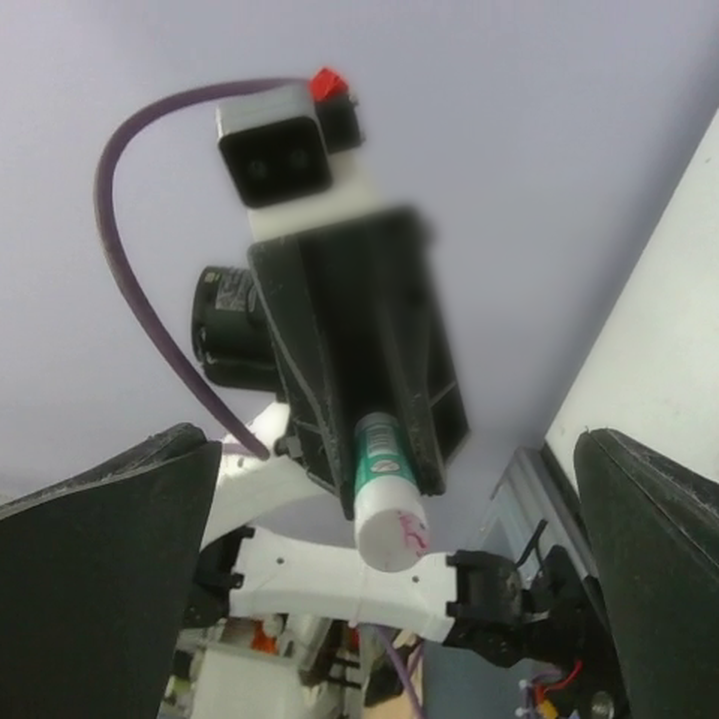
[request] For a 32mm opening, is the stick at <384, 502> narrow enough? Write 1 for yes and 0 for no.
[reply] 1
